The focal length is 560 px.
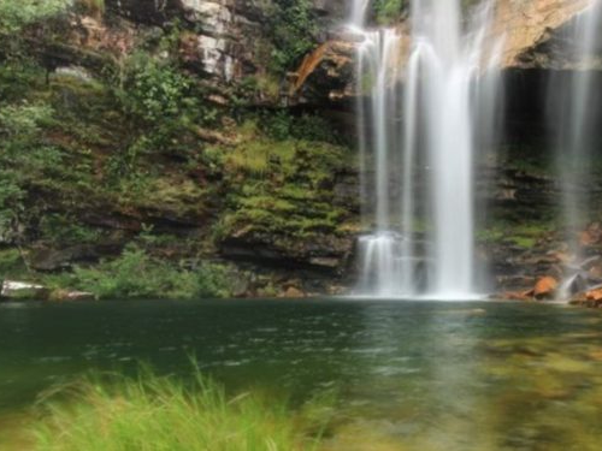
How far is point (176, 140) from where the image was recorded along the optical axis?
1113 inches

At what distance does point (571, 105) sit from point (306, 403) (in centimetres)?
2470

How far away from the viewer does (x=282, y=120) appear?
100 feet

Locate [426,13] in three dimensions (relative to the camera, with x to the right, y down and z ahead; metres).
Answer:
(6.83, -11.49, 29.93)

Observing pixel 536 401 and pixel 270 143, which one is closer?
pixel 536 401

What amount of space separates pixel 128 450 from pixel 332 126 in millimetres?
28734

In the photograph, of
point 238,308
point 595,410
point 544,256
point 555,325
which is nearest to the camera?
point 595,410

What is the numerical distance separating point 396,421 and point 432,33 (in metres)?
27.4

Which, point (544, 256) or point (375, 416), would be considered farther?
point (544, 256)

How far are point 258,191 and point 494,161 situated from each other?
38.8ft

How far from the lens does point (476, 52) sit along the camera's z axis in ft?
87.0

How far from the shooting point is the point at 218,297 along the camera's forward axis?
23.6 metres

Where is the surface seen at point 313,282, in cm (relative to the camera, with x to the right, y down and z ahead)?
(61, 260, 2588)

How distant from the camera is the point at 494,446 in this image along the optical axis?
455cm

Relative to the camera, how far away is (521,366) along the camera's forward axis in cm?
767

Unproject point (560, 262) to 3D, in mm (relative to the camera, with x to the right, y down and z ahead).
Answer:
(11233, 1620, 23350)

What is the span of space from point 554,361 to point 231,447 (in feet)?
21.8

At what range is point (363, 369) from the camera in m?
7.93

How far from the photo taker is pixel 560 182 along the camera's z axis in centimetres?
2709

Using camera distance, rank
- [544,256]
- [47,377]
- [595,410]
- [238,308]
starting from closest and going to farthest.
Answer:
[595,410] < [47,377] < [238,308] < [544,256]

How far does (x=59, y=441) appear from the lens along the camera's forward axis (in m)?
3.39

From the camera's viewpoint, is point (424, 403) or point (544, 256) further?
point (544, 256)

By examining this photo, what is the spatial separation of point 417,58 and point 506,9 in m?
4.87
